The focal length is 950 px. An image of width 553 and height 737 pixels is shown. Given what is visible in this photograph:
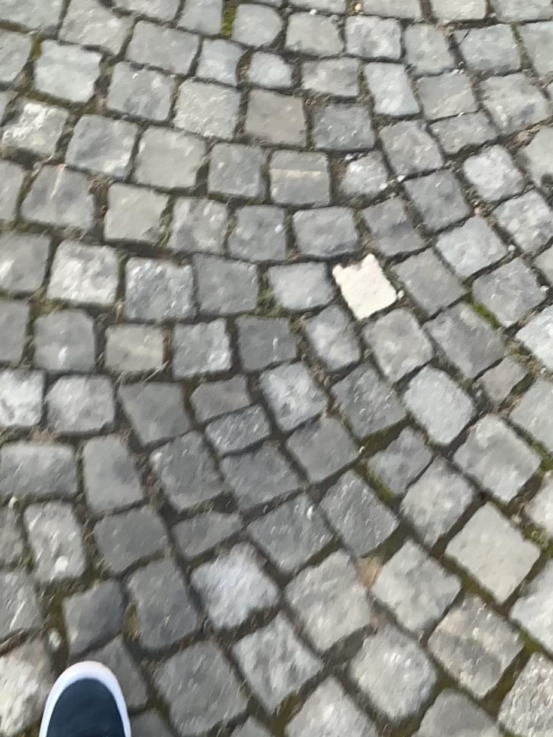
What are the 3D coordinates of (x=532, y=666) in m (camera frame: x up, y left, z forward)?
(-0.38, -0.33, 1.25)

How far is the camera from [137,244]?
1331mm

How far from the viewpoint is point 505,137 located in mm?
1514

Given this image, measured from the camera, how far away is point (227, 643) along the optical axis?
3.89 ft

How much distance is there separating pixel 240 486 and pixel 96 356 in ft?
0.85

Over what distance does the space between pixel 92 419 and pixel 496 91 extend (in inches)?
33.0

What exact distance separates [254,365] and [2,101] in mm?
535

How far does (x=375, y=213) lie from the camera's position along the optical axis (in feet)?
4.66

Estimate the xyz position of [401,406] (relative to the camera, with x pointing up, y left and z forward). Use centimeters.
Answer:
(-5, -17, 133)

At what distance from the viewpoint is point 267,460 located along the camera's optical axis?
4.17ft

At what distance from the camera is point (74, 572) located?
1192 millimetres

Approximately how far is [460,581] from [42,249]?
2.35 feet

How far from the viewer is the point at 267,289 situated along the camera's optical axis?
134cm

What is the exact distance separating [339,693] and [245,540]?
0.72 feet

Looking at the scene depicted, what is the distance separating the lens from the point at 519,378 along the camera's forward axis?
4.50ft

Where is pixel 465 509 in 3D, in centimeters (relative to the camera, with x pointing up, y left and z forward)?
(-19, -25, 129)

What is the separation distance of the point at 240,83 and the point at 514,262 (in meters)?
0.50

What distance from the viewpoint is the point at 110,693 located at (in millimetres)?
1114
